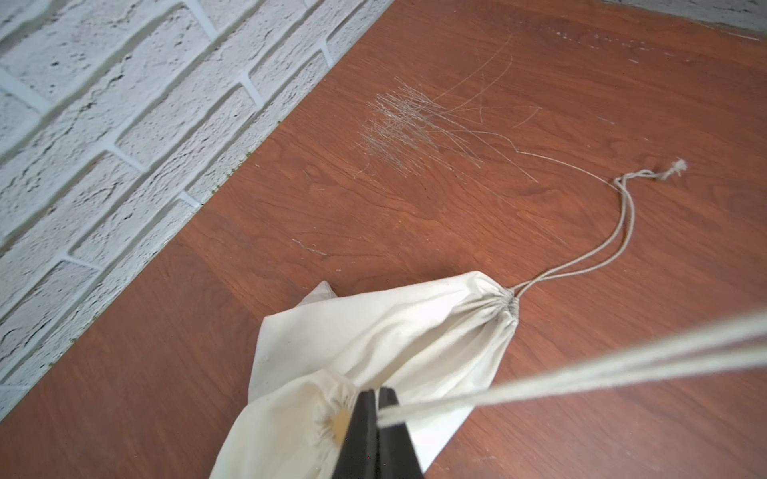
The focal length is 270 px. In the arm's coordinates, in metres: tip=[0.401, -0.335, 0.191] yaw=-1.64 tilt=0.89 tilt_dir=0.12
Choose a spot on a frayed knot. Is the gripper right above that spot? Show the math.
Frayed knot: pixel (674, 168)
Where the gripper would land: (412, 383)
Gap right in the picture ~ 0.266 m
Gap up in the picture ~ 0.183 m
Picture right, in the arm's axes = (cos(yaw), sin(yaw)) = (cos(-1.64), sin(-1.64)) = (-0.069, -0.998)
Picture up, in the arm's axes = (-sin(yaw), cos(yaw)) = (0.998, -0.069)
Move = gap right * picture right + gap up * picture up = 0.266 * (-0.069, -0.998) + 0.183 * (0.998, -0.069) = (0.164, -0.278) m
Goal = tip + move = (0.401, -0.335) + (0.164, -0.278) = (0.565, -0.613) m
Distance to move = sqrt(0.164**2 + (-0.278)**2) = 0.323 m
Lined up (within 0.02 m)? 0.323 >= 0.02, so no
